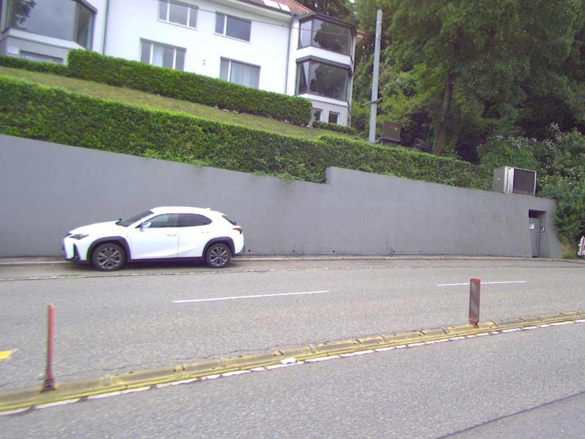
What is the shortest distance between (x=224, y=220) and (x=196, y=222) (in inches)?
31.1

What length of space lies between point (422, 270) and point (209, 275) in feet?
19.9

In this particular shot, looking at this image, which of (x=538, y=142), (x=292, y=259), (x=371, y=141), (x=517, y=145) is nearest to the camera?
(x=292, y=259)

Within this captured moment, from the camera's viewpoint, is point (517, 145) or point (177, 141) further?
point (517, 145)

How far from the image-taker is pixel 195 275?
9.22 m

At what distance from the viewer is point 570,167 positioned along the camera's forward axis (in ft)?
63.0

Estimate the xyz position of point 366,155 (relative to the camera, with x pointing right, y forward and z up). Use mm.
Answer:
(3151, 16103, 2592)

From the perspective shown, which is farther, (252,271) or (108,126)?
(108,126)

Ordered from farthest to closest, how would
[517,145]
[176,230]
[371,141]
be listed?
[517,145] > [371,141] > [176,230]

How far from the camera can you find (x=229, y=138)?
46.0 ft

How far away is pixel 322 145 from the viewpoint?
15.5 m

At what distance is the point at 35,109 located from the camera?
38.3ft

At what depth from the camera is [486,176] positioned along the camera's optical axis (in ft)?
60.1

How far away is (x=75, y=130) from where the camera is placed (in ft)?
39.7

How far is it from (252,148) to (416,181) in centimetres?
712

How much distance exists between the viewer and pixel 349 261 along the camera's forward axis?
41.4 ft

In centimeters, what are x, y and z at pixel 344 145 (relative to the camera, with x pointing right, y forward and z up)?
(218, 1597, 294)

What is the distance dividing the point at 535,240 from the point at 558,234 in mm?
1061

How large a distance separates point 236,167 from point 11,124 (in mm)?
6388

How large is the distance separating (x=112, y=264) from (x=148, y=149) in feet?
14.7

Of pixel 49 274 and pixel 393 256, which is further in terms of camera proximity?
pixel 393 256

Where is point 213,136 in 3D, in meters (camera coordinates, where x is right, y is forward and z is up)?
(-2.72, 13.73, 2.78)

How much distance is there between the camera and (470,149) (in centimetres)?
2714
